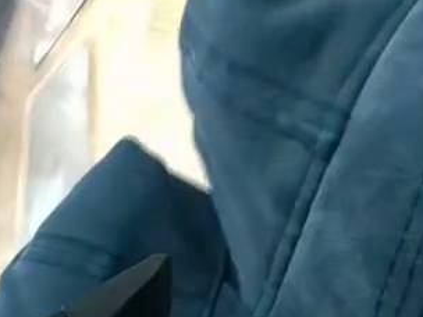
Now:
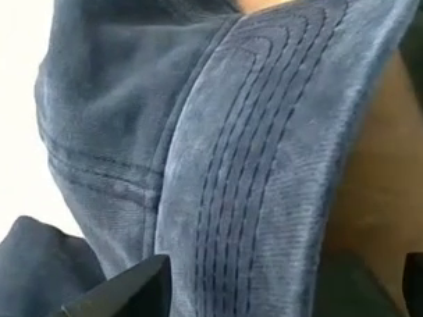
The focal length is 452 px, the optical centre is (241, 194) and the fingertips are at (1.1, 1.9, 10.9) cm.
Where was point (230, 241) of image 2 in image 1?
out of view
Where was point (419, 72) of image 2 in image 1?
out of view
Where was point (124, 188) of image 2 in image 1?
[291, 123]
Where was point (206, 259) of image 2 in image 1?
out of view
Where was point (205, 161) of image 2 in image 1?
out of view
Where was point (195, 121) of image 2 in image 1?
out of view
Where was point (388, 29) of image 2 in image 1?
out of view
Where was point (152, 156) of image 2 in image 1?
[338, 90]
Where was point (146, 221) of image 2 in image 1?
[310, 171]
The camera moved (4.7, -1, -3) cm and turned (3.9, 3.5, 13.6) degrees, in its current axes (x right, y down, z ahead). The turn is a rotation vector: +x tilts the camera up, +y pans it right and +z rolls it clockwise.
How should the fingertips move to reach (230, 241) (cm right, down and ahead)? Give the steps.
In image 1: out of view, so can't triangulate
Depth ≈ 11.4 cm
Right of the camera = (x − centre x) × depth / focal length = (230 − 241) × 11.4 / 452 = -0.3 cm
Down from the camera = (y − centre y) × depth / focal length = (241 − 194) × 11.4 / 452 = 1.2 cm
Offset = (right, down, depth) − fingertips = (-0.3, 1.2, 11.4) − (1.1, 1.9, 10.9) = (-1.4, -0.7, 0.5) cm
Is that point where the fingertips would close? maybe
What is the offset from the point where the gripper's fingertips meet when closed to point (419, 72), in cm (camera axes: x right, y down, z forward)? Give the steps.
In image 1: out of view, so can't triangulate
Depth ≈ 13.7 cm
Right of the camera = (x − centre x) × depth / focal length = (419 − 241) × 13.7 / 452 = 5.4 cm
Down from the camera = (y − centre y) × depth / focal length = (72 − 194) × 13.7 / 452 = -3.7 cm
Offset = (right, down, depth) − fingertips = (5.4, -3.7, 13.7) − (1.1, 1.9, 10.9) = (4.3, -5.6, 2.8) cm
Is that point where the fingertips would close? no
